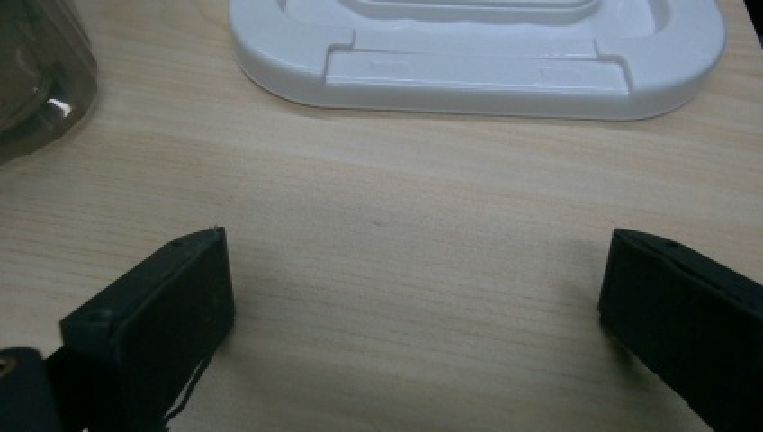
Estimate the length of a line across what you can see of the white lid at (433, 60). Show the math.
Real size ≈ 15.2 cm
Opposite edges: (238, 60), (717, 60)
Size in pixels = 717 - 238 = 479 px
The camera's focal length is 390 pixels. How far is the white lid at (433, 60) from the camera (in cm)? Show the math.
Distance = focal length * real size / size in pixels = 390 * 15.2 / 479 = 12.4 cm
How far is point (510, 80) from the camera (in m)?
0.120
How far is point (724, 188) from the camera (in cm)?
11.4
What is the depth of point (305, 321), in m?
0.096
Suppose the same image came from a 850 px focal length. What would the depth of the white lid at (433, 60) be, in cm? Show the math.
Distance = focal length * real size / size in pixels = 850 * 15.2 / 479 = 27.0 cm
